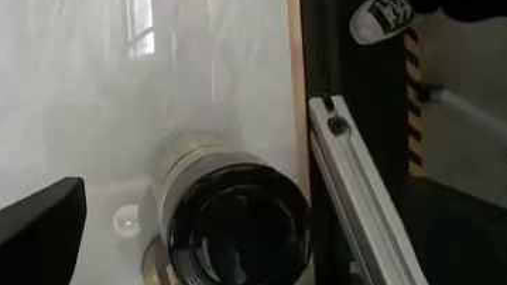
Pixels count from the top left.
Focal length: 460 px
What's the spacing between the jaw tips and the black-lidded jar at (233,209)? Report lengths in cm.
2.5 cm

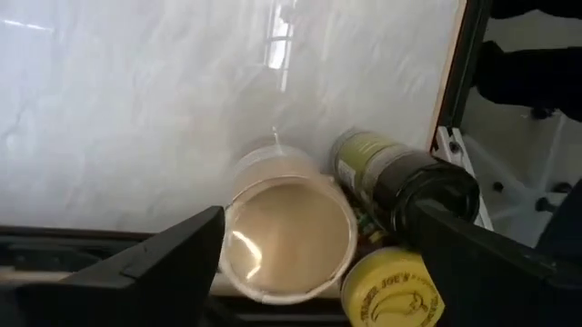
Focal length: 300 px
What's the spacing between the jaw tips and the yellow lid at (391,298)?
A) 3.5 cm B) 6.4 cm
B) 6.4 cm

